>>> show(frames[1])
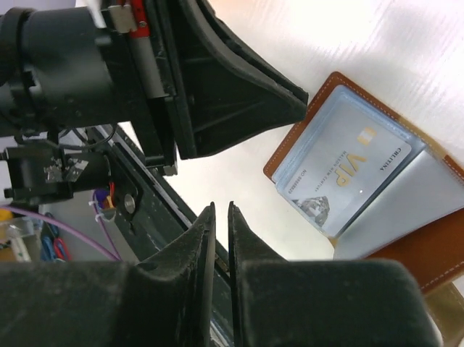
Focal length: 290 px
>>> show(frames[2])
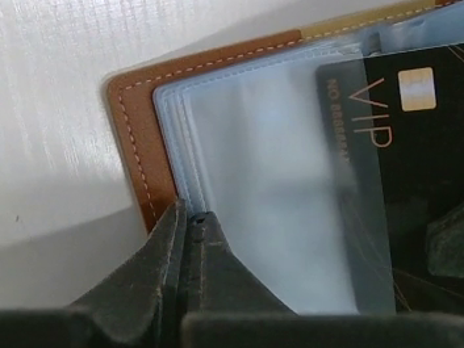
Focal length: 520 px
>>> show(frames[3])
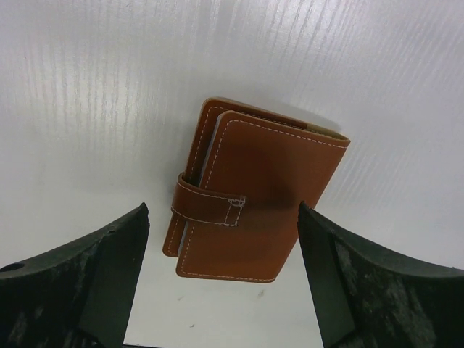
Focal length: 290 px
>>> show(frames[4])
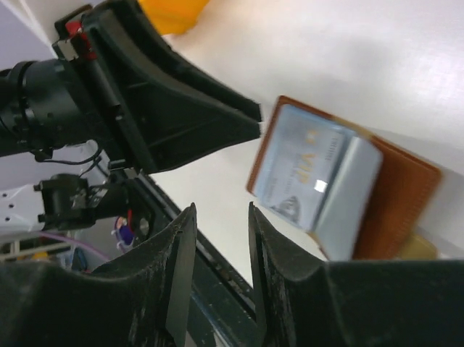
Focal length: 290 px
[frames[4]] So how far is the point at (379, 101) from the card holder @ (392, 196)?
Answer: 2.7 inches
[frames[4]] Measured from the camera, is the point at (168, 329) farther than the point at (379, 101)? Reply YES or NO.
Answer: NO
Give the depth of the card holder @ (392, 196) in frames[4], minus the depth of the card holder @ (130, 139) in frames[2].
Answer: 2.0 inches
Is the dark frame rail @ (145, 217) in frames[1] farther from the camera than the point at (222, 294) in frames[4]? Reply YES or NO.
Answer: YES
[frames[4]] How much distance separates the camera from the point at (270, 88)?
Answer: 10.9 inches
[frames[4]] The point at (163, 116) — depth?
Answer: 7.3 inches
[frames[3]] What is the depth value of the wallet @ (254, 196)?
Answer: 5.9 inches
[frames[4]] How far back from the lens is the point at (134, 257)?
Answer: 3.3 inches
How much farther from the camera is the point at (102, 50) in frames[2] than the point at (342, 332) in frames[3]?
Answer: 1.8 inches
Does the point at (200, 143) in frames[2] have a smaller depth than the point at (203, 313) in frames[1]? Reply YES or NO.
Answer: NO
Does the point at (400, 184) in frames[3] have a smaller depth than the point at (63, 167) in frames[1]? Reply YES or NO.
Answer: YES
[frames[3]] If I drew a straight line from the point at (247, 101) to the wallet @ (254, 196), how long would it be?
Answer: 1.9 inches
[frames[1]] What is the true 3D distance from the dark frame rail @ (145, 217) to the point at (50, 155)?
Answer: 6.0 inches
